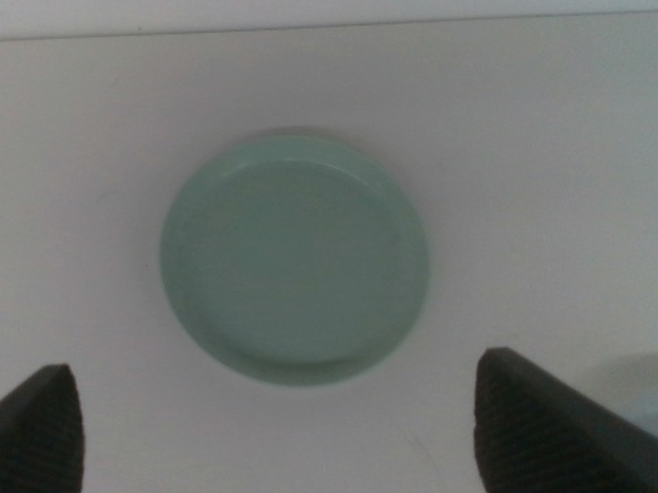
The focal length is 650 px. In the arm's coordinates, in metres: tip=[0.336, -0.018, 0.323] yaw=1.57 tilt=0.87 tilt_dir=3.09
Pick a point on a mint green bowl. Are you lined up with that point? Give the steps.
Mint green bowl: at (294, 257)
Where the gripper would land if lowered vertically: below the picture
Error right in the picture ≈ 0.034 m
Error up in the picture ≈ 0.172 m
Picture right, in the arm's axes = (cos(yaw), sin(yaw)) = (cos(1.57), sin(1.57)) = (0.001, 1.000)
Picture up, in the arm's axes = (-sin(yaw), cos(yaw)) = (-1.000, 0.001)
Move = error right · picture right + error up · picture up = 0.034 · (0.001, 1.000) + 0.172 · (-1.000, 0.001) = (-0.172, 0.034) m
Target = tip + move = (0.336, -0.018) + (-0.172, 0.034) = (0.164, 0.016) m
Distance to move = √((-0.172)² + 0.034²) = 0.175 m
Lined up (within 0.02 m)? 0.175 ≥ 0.02, so no
